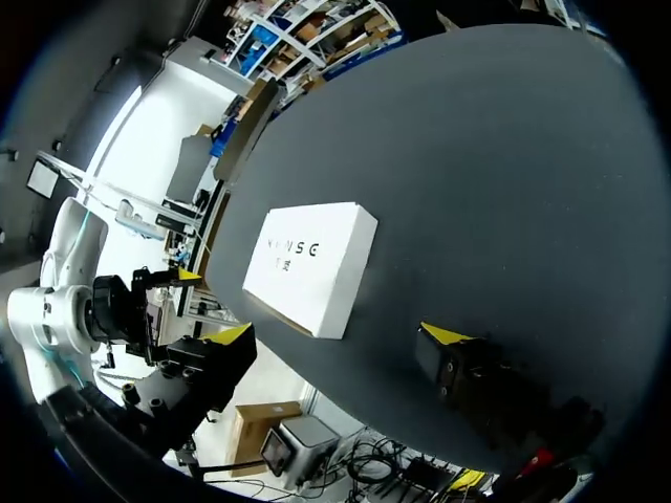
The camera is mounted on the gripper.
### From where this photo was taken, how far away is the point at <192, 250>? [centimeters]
120.7

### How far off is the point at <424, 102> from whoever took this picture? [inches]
9.8

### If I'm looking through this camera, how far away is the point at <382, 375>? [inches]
7.1

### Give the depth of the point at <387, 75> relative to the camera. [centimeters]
33.3

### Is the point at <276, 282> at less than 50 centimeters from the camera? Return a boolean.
True

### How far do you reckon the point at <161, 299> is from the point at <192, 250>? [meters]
1.765

